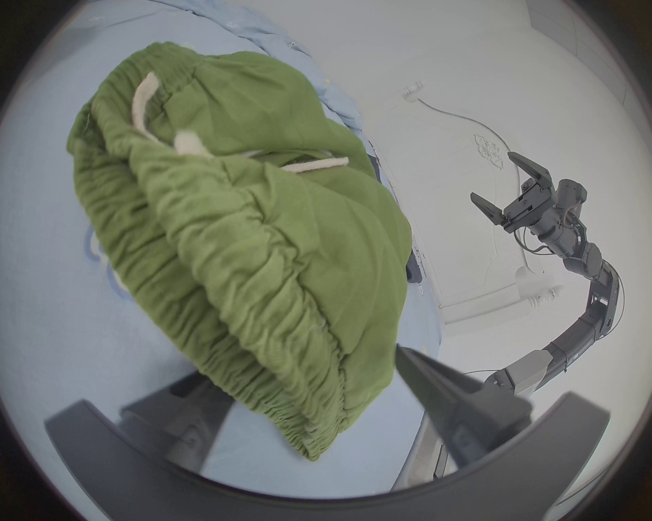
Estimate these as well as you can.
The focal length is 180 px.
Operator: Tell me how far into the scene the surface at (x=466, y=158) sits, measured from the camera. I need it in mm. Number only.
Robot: 632
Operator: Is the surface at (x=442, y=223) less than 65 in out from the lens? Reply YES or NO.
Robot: YES
